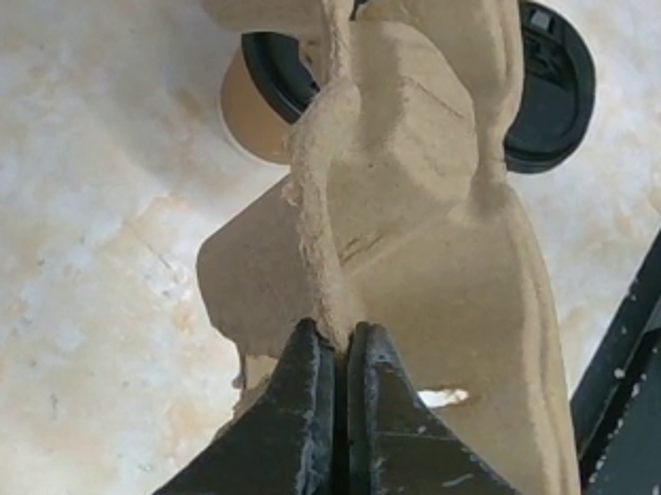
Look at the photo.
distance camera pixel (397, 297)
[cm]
20.4 centimeters
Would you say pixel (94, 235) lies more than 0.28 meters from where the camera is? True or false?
True
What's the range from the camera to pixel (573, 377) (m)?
0.543 meters
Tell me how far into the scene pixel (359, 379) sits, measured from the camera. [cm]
11.6 centimeters
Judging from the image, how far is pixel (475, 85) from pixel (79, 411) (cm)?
27.5 centimeters
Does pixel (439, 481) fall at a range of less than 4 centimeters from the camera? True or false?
False
